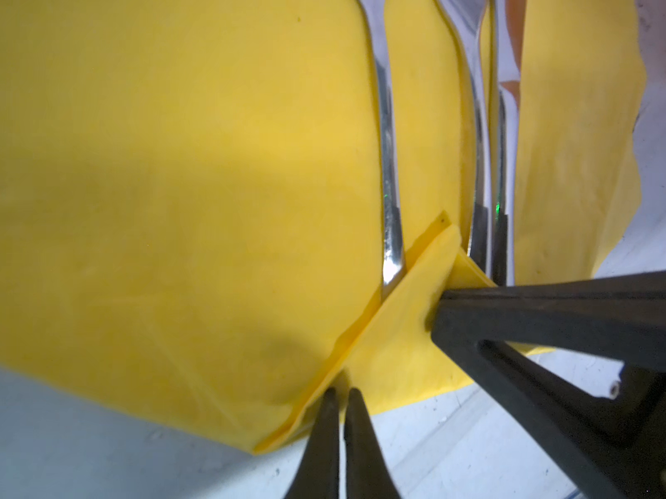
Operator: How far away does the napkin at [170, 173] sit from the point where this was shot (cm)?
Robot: 6 centimeters
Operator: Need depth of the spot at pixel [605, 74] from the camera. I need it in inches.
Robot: 4 inches
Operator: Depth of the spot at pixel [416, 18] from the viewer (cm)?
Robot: 8 centimeters
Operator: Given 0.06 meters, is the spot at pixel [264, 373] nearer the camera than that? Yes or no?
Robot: No
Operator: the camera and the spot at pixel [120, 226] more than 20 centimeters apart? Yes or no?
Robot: No
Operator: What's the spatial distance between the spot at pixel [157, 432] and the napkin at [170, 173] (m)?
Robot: 0.07 meters
